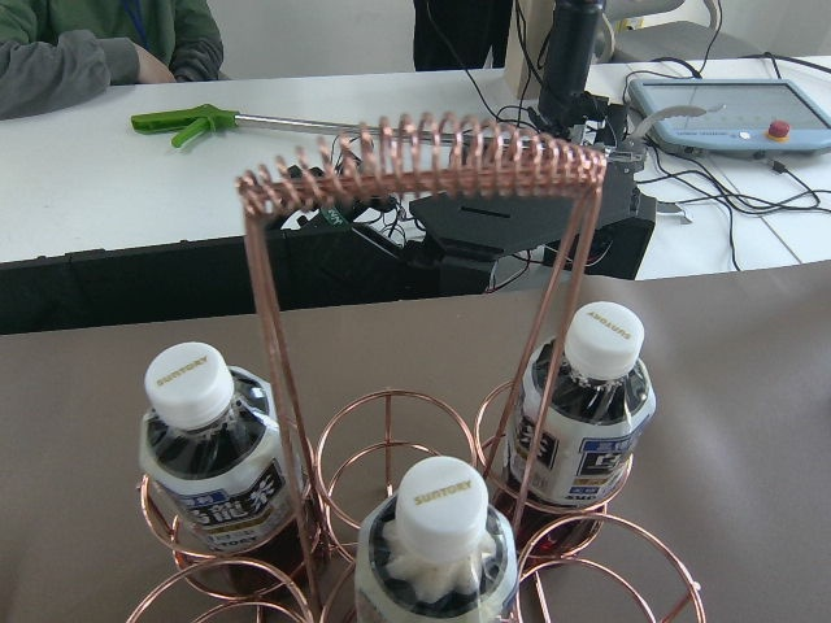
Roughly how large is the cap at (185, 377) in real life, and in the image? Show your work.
Actual size ≈ 3.3 cm
Endpoints: (171, 346), (206, 423)
Size in pixels = sqrt((206 - 171)^2 + (423 - 346)^2) = 85 px
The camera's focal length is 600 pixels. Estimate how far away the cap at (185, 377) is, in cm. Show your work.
Depth = focal length * actual size / size in pixels = 600 * 3.3 / 85 = 23.3 cm
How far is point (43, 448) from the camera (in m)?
0.447
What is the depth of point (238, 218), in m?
0.804
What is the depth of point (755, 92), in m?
1.038
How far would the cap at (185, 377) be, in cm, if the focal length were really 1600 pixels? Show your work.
Depth = focal length * actual size / size in pixels = 1600 * 3.3 / 85 = 62.1 cm
